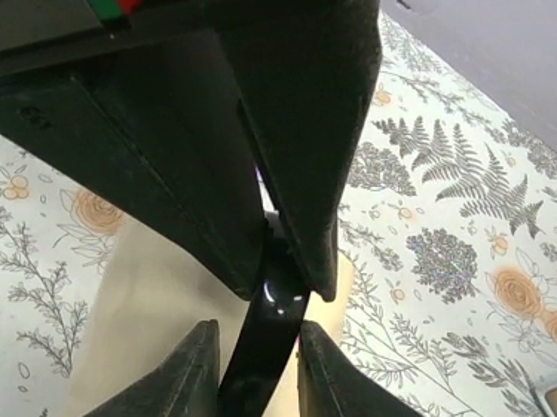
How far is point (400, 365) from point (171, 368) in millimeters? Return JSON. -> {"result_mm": 267}
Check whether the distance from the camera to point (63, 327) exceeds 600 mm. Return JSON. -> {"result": false}
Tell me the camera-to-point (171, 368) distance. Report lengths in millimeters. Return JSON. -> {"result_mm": 105}
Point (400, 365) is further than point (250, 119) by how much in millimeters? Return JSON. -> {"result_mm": 255}
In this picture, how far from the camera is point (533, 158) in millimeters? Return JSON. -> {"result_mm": 525}
